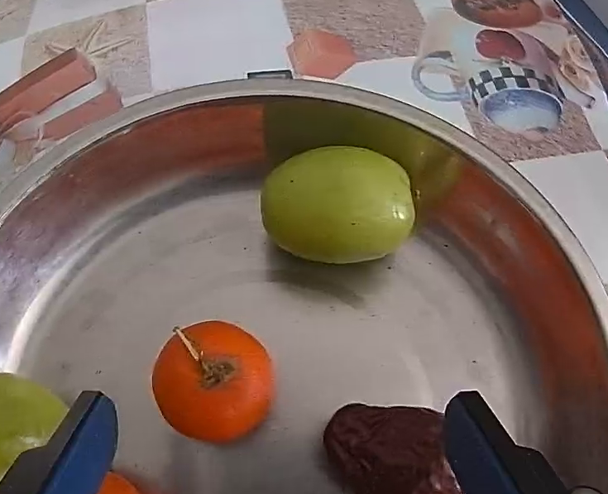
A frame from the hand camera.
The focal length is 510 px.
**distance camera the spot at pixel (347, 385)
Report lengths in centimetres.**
16 cm

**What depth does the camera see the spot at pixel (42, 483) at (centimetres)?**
7 cm

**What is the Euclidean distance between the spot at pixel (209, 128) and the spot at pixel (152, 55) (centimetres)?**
7 cm

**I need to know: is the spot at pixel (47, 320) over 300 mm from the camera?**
No

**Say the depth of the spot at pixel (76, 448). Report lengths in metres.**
0.08 m

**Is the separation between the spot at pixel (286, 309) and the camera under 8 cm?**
No

